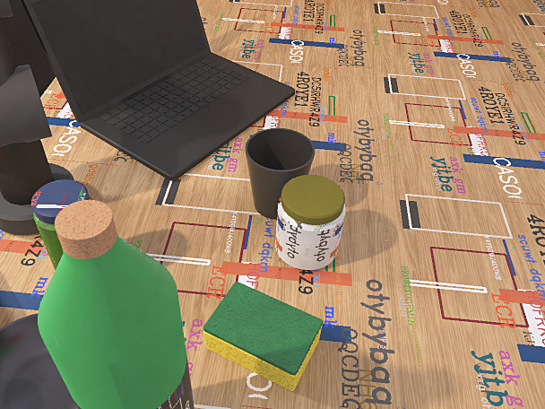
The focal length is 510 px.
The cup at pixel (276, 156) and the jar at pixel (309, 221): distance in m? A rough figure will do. That's roughly 0.16 m.
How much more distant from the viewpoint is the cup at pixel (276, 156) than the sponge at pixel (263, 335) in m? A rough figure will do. 0.19 m more distance.
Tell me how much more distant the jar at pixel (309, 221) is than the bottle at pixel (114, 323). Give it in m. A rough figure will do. 0.29 m farther.
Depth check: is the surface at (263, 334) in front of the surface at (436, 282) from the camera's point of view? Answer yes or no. Yes.
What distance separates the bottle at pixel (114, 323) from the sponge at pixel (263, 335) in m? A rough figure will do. Straight line: 0.26 m.
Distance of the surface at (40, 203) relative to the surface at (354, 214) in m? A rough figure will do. 0.41 m
